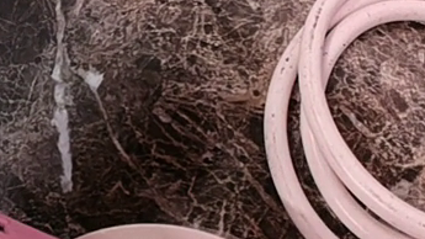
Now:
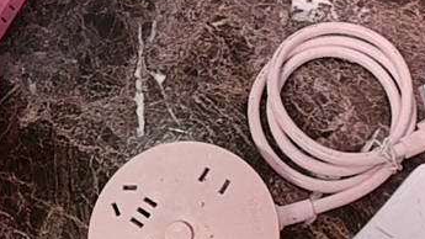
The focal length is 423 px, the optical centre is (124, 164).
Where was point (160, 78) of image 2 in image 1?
[95, 79]
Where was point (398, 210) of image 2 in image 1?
out of view
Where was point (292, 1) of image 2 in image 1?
out of view
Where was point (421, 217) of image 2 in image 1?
out of view
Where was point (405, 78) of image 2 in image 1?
out of view
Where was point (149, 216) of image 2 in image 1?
out of view
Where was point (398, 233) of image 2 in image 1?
out of view
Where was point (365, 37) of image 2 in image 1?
out of view
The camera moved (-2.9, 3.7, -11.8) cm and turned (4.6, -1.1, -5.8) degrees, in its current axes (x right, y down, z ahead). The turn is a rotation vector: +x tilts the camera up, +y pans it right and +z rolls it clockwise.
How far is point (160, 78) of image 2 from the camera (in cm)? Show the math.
Same point in image 1: (95, 79)
Lens distortion: small
Without the rotation = (95, 79) rotated by (-4.6, 1.1, 5.8) degrees = (110, 112)
Parallax in x = 110 − 160 = -50 px
Pixels from centre = 110 − 124 = -14 px
Depth = (focal length × move right − pixels from centre × move ahead) / parallax = (423 × (-2.9) − (-14) × (-11.8)) / (-50) = (-1226.7 − 165.2) / (-50) = -1391.9 / (-50) = 27.8 cm
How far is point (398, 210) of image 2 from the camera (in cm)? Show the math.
Same point in image 1: out of view, so can't triangulate
Depth ≈ 16.9 cm
